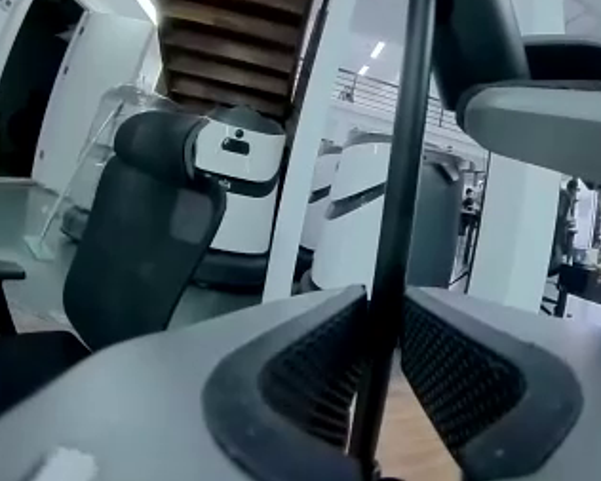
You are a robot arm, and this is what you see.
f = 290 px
Q1. how far is pixel column 331, row 255 from pixel column 508, row 162 in real life
A1. 0.95 meters

Q2. Please tell me the depth of pixel column 442, row 242 as seen from the camera.
A2. 1.41 meters

Q3. Now determine: pixel column 331, row 255 or pixel column 238, row 198, which is farther from the camera?
A3. Pixel column 238, row 198

